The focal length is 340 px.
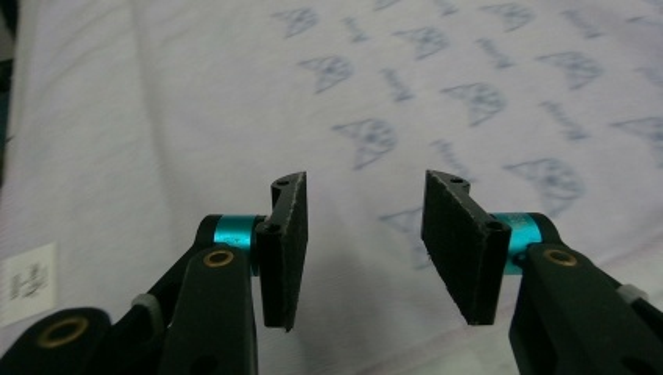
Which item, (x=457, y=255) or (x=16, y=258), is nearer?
(x=457, y=255)

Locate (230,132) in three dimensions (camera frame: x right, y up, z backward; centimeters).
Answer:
(-5.2, 2.8, -17.5)

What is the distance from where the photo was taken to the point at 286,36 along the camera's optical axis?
0.693 feet

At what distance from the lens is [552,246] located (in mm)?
72

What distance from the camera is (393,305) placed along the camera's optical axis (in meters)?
0.127

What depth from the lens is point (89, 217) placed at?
0.498 ft

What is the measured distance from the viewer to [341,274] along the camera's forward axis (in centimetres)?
13.4

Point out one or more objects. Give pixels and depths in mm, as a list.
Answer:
- towel (469, 94): 176 mm

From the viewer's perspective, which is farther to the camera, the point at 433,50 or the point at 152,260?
the point at 433,50

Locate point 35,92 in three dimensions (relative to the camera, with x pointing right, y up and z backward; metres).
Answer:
(-0.174, 0.055, -0.199)

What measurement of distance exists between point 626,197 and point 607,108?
5.5 centimetres

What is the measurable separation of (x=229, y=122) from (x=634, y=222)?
0.620 ft

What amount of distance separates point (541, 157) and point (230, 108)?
156 mm

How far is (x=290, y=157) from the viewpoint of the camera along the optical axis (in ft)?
0.540

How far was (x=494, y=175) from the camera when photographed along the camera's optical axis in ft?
0.493

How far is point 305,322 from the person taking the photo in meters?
0.124

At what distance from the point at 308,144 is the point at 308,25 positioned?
94mm
